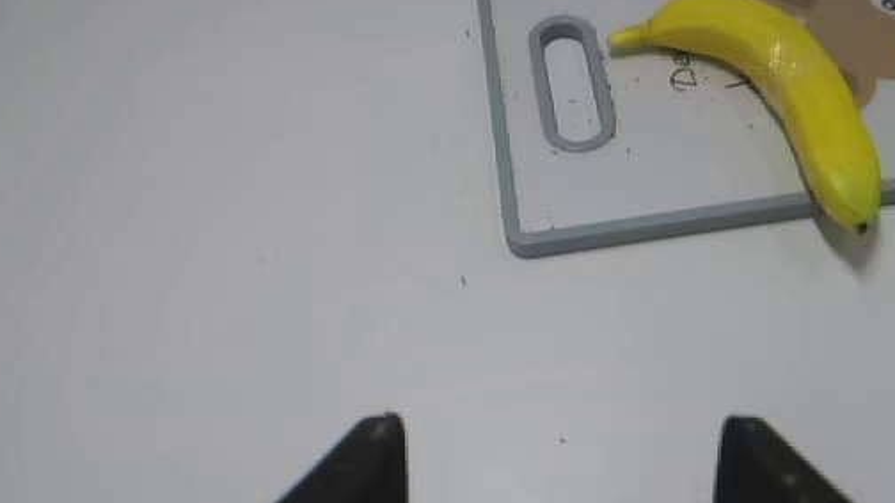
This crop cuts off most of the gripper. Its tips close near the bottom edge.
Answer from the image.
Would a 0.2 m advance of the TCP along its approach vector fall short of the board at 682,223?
Yes.

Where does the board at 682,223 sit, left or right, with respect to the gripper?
Right.

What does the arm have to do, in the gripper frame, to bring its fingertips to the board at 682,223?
0.064 m right, 0.067 m down and 0.311 m forward.

